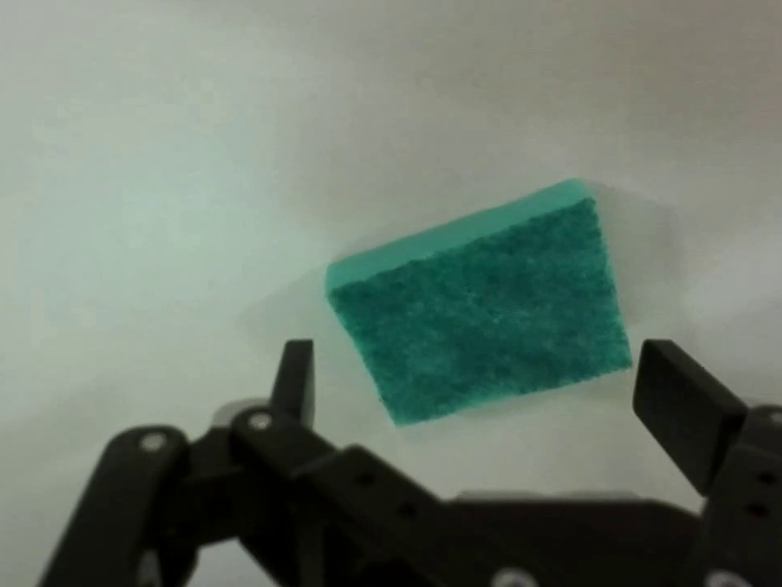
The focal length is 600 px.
Planning a pinch grasp: is the green sponge narrower than the 4 cm finger gap? Answer yes or no.
No.
the depth at the green sponge, in cm? Answer in a sentence.
As far as I can tell, the green sponge is 18.7 cm from the camera.
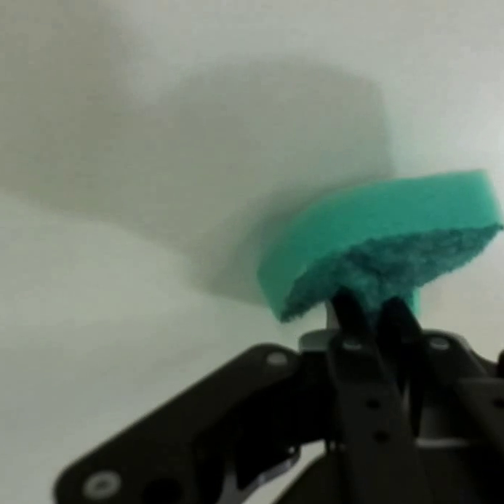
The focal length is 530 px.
the depth at the green sponge, in cm? Answer in a sentence.
As far as I can tell, the green sponge is 13.3 cm from the camera.
